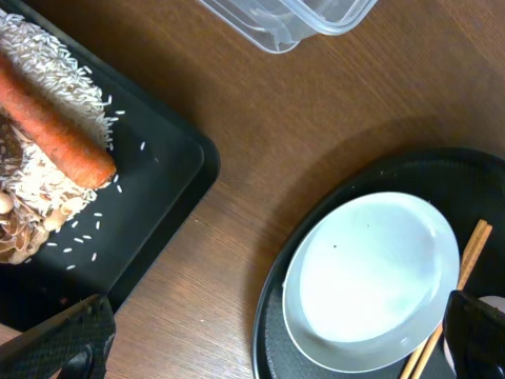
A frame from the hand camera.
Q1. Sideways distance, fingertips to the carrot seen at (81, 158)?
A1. 13.3 cm to the left

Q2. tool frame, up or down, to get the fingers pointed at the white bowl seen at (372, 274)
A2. down

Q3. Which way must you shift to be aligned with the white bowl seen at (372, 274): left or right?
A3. right

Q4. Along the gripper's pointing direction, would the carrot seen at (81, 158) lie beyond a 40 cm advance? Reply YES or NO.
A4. NO

